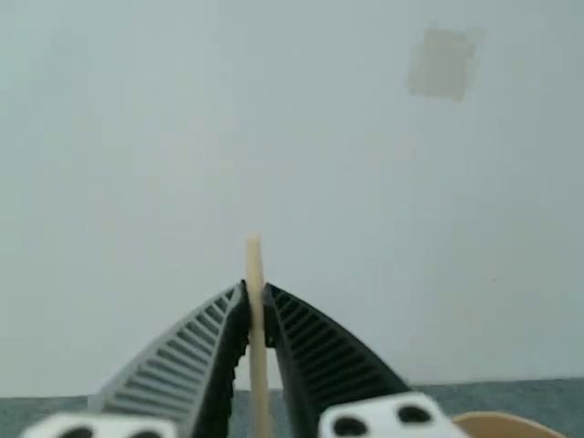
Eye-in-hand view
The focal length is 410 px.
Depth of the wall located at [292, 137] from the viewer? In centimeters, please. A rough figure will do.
36 cm.
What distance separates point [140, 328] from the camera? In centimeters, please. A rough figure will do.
42 cm.
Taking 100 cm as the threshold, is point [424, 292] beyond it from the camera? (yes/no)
No.
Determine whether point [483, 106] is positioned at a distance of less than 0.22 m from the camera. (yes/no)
No.
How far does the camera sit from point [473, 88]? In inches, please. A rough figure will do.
14 in.
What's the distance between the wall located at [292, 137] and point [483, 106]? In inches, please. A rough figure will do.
7 in.
